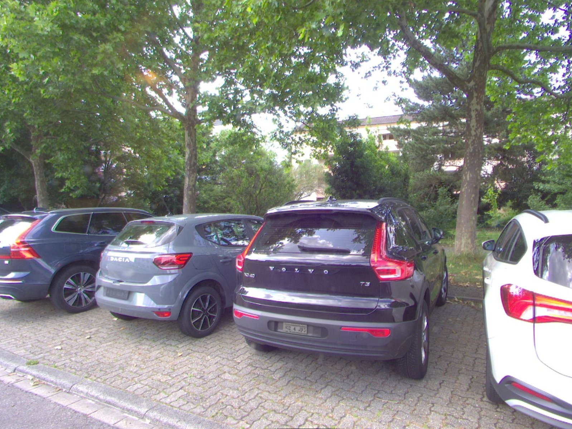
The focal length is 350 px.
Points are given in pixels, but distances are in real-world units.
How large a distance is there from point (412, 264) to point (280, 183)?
19.0 m

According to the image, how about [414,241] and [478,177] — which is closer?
[414,241]

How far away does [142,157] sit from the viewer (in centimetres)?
2705

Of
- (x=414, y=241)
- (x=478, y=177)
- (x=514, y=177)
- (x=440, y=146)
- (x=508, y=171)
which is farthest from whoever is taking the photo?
(x=508, y=171)

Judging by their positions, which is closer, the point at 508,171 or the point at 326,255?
the point at 326,255

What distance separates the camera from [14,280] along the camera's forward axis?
531cm

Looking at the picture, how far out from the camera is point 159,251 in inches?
166

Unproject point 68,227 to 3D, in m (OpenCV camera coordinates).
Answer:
(-3.56, 0.21, 5.94)

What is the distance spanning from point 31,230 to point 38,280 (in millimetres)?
749

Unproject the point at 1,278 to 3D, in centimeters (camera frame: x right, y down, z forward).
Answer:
(-414, 90, 532)

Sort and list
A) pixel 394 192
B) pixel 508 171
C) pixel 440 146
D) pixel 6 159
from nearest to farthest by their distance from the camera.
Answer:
pixel 394 192 → pixel 440 146 → pixel 508 171 → pixel 6 159

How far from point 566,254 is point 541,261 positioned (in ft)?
0.47

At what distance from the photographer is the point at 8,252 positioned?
537 cm

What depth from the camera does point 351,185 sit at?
49.2ft

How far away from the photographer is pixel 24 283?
5.28m

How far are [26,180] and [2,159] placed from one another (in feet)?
31.0

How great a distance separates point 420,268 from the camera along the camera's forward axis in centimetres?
303

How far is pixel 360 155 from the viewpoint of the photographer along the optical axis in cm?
1511

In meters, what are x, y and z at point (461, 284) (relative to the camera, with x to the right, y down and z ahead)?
(3.41, 1.29, 6.61)

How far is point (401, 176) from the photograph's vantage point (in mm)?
15552

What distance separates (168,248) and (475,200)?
7274mm

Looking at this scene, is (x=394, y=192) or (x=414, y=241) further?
(x=394, y=192)

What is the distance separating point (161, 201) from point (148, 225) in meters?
30.1
